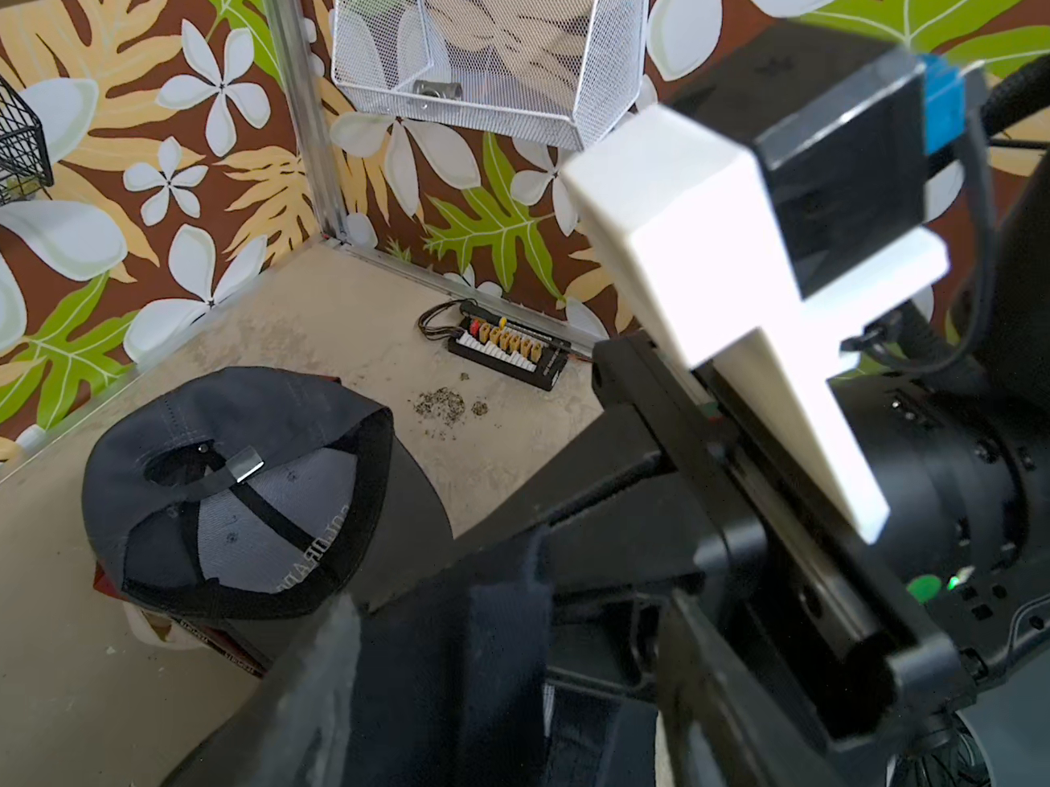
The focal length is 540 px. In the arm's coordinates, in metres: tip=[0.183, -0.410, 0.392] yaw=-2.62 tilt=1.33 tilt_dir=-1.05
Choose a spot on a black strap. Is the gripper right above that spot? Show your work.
Black strap: at (279, 518)
Going straight down, the gripper lands at: (509, 670)
Gap right in the image: about -0.185 m
Gap up in the image: about 0.201 m
Image right, in the arm's axes = (cos(yaw), sin(yaw)) = (cos(-2.62), sin(-2.62)) = (-0.867, -0.498)
Image up, in the arm's axes = (-sin(yaw), cos(yaw)) = (0.498, -0.867)
Move = gap right * image right + gap up * image up = -0.185 * (-0.867, -0.498) + 0.201 * (0.498, -0.867) = (0.260, -0.082) m
Goal = tip + move = (0.183, -0.410) + (0.260, -0.082) = (0.443, -0.492) m
Distance to move = sqrt(0.260^2 + (-0.082)^2) = 0.273 m
Lined up (within 0.02 m)? 0.273 >= 0.02, so no
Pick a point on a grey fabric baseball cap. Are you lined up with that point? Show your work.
Grey fabric baseball cap: at (214, 424)
Going straight down, the gripper lands at: (509, 670)
Gap right in the image: about -0.212 m
Gap up in the image: about 0.214 m
Image right, in the arm's axes = (cos(yaw), sin(yaw)) = (cos(-2.62), sin(-2.62)) = (-0.867, -0.498)
Image up, in the arm's axes = (-sin(yaw), cos(yaw)) = (0.498, -0.867)
Move = gap right * image right + gap up * image up = -0.212 * (-0.867, -0.498) + 0.214 * (0.498, -0.867) = (0.290, -0.080) m
Goal = tip + move = (0.183, -0.410) + (0.290, -0.080) = (0.473, -0.490) m
Distance to move = sqrt(0.290^2 + (-0.080)^2) = 0.301 m
Lined up (within 0.02 m)? 0.301 >= 0.02, so no
